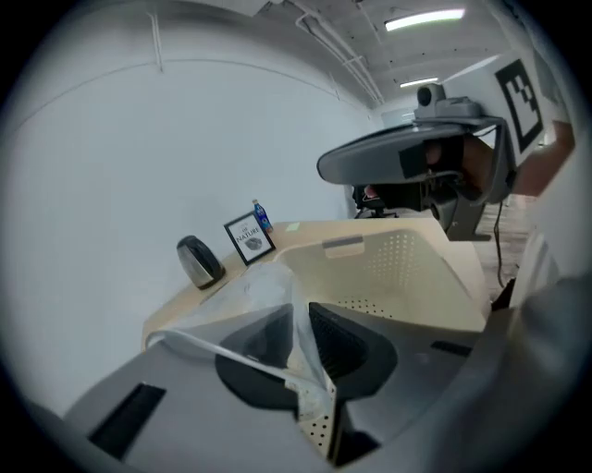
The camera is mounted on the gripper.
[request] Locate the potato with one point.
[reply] Not visible.
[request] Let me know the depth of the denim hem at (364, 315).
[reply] Can't see any denim hem.
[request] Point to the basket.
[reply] (421, 272)
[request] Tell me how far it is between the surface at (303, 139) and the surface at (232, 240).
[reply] ~114.9 centimeters.
